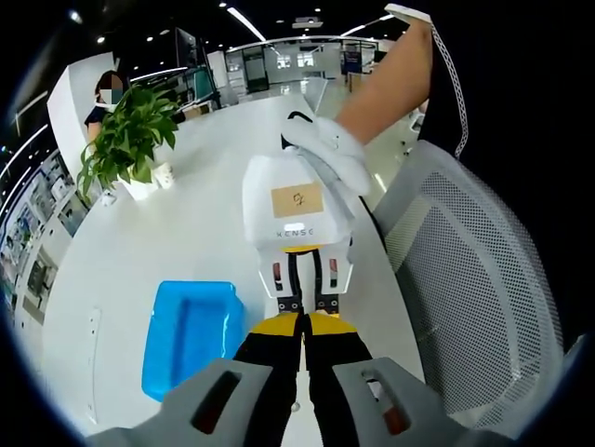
The actual distance between the point at (x=400, y=250) and the point at (x=405, y=299) is close to 84 mm.
Between the point at (x=340, y=231) and the point at (x=419, y=297), the lens is nearest to the point at (x=340, y=231).
Measured in 3D, the distance from the point at (x=156, y=177) to the point at (x=419, y=297) is 691 mm.
